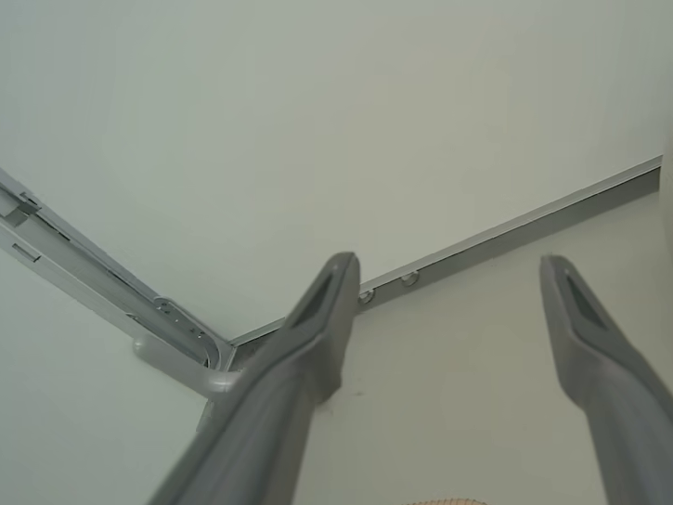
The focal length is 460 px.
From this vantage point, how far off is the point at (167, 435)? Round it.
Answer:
0.78 m
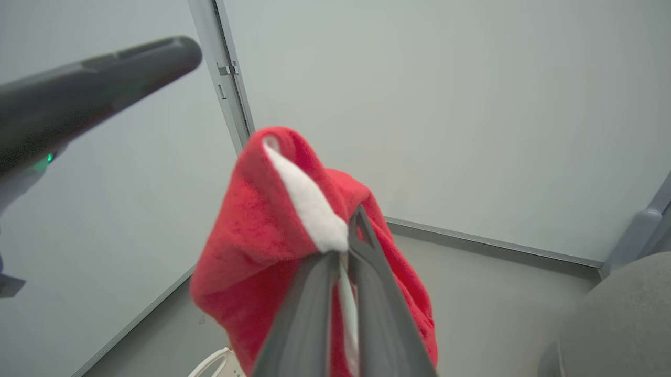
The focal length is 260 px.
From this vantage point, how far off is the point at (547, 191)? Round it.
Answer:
0.53 m
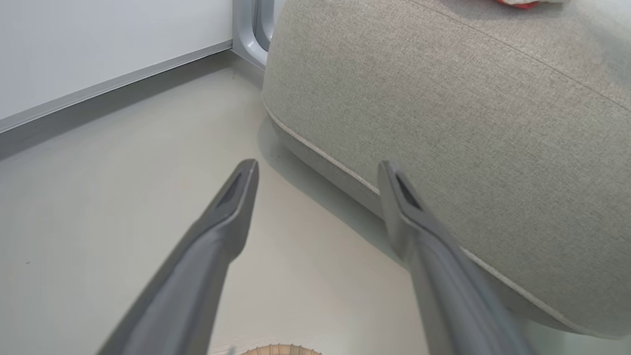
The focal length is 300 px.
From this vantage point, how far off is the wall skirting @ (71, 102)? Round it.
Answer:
0.42 m
